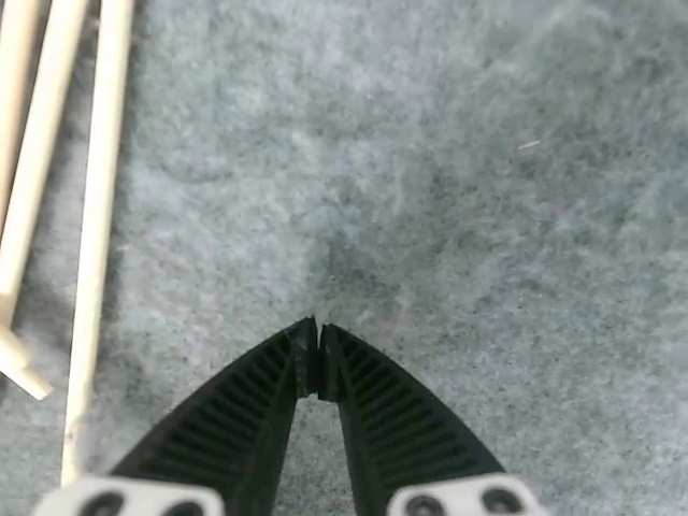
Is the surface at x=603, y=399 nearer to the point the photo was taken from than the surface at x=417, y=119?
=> No.
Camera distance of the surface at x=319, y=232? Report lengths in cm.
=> 12.0 centimeters.
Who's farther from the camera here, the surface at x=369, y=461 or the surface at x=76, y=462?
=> The surface at x=76, y=462.
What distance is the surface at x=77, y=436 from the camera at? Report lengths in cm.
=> 13.1 centimeters.
